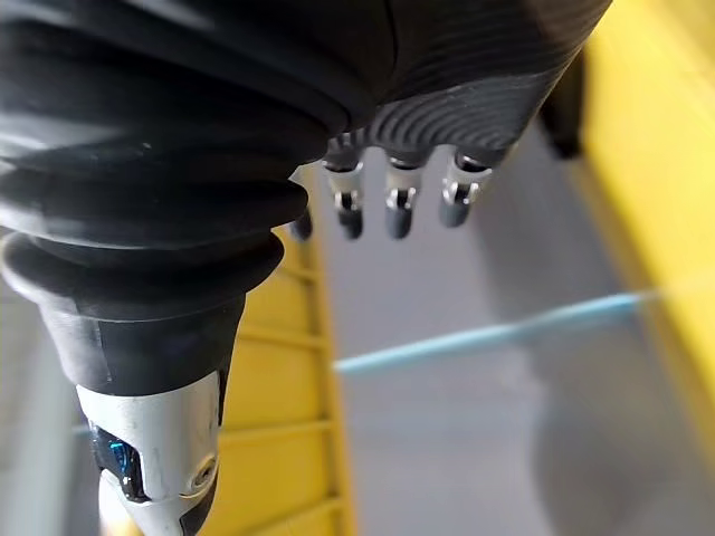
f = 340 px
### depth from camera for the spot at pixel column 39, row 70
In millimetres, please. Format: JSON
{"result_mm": 37}

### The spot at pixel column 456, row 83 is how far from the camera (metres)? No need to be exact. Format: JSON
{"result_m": 0.08}

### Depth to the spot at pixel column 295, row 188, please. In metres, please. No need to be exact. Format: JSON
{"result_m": 0.07}

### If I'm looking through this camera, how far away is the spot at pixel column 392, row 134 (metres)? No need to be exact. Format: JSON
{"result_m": 0.10}

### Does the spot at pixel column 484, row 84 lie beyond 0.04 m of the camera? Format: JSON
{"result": true}

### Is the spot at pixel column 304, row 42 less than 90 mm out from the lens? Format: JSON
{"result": true}

